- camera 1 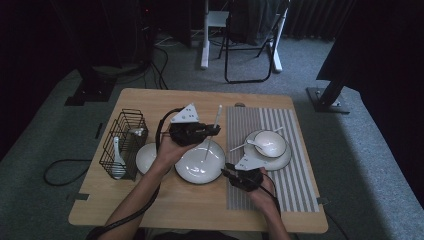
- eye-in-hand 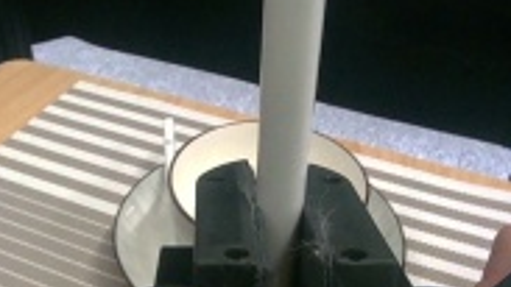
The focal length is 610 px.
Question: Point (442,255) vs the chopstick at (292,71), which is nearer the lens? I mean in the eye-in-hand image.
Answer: The chopstick at (292,71)

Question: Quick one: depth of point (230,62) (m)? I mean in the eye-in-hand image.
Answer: Approx. 1.455m

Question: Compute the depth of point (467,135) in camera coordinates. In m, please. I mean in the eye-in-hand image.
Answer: Approx. 1.337m

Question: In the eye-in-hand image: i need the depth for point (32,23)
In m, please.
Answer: Approx. 1.500m

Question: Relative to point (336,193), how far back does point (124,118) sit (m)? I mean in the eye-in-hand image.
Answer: Approx. 0.424m

